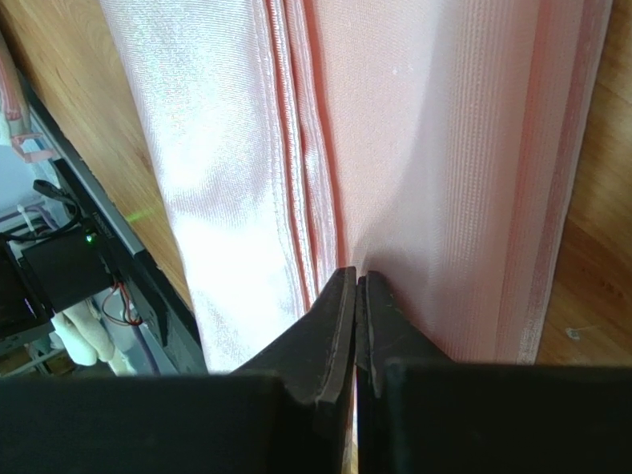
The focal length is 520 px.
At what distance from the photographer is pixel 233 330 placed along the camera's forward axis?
0.768 feet

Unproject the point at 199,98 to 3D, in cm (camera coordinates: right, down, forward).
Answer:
(-3.8, -4.5, 17.0)

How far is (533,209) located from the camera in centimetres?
9.3

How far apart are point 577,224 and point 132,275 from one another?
406 mm

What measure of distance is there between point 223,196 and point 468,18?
4.72 inches

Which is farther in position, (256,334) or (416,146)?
(256,334)

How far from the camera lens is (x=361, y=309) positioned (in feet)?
0.371

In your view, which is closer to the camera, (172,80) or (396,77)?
(396,77)

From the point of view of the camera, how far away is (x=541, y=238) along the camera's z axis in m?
0.095

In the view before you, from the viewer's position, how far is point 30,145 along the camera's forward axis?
50.5 centimetres

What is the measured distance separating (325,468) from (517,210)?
0.062 metres

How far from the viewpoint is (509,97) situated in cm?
8.5

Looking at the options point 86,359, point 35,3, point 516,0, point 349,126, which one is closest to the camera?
point 516,0

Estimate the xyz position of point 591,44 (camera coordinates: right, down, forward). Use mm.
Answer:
(41, -29, 72)

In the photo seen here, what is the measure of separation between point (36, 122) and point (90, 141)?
19.9 centimetres

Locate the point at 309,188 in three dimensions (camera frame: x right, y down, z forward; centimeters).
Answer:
(-0.2, -1.4, 15.0)

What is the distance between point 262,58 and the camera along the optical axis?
13.8cm

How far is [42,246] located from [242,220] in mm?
334

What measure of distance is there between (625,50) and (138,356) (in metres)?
0.754

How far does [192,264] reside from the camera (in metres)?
0.231

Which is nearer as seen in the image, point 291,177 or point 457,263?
point 457,263

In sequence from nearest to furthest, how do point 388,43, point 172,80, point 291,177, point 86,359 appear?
point 388,43 → point 291,177 → point 172,80 → point 86,359

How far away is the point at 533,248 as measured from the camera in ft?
0.321
